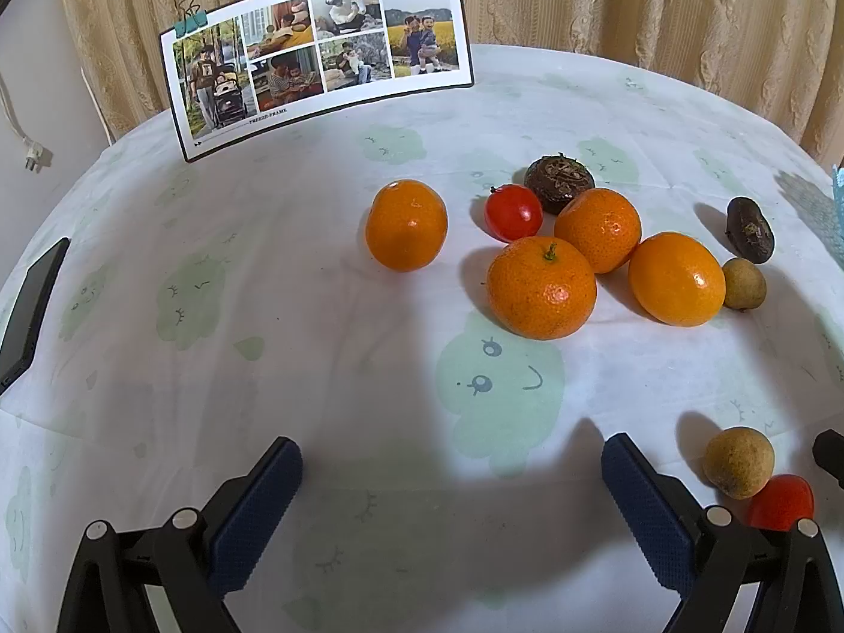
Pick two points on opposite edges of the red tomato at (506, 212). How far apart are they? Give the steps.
Real size ~ 2.6 cm
Edges: (484, 218), (540, 205)
Apparent size = sqrt((540 - 484)**2 + (218 - 205)**2) = 57 px
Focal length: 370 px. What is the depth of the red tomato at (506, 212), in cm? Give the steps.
Depth = focal length * real size / apparent size = 370 * 2.6 / 57 = 16.9 cm
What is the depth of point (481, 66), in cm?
34.8
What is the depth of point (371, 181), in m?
0.204
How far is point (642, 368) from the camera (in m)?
0.130
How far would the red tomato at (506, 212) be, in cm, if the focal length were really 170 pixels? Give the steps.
Depth = focal length * real size / apparent size = 170 * 2.6 / 57 = 7.8 cm
